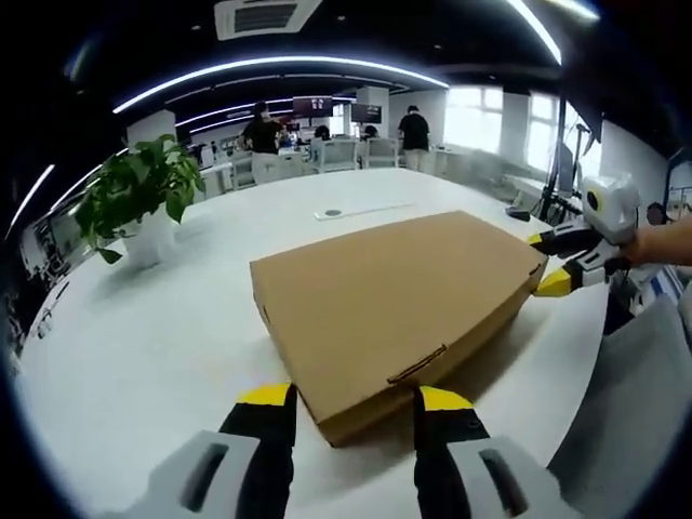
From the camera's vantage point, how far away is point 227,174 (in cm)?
252.7

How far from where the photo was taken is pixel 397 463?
0.440ft

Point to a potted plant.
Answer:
[141,200]

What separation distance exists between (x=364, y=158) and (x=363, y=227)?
9.359 ft

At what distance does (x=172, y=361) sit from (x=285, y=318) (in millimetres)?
205

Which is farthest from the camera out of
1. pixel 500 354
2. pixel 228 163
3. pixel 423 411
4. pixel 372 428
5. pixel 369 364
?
pixel 228 163

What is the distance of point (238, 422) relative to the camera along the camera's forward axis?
6.7cm

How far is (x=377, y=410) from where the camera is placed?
0.347 feet

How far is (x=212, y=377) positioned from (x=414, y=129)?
356.9cm

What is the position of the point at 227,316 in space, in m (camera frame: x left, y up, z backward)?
(0.170, -0.044, -0.263)

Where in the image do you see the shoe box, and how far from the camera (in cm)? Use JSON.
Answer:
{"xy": [395, 298], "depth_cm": 14.3}

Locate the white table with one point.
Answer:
(141, 335)

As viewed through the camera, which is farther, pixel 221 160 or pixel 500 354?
pixel 221 160

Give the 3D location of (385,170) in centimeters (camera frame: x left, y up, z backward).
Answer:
(-15.2, 59.7, -110.0)

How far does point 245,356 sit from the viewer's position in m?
0.216

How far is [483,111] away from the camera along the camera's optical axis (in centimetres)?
312.5

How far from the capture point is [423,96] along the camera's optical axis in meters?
4.051

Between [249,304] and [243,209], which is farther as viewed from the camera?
[243,209]

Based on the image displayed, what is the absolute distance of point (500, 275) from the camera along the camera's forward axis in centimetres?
16.2

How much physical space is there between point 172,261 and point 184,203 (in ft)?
0.450
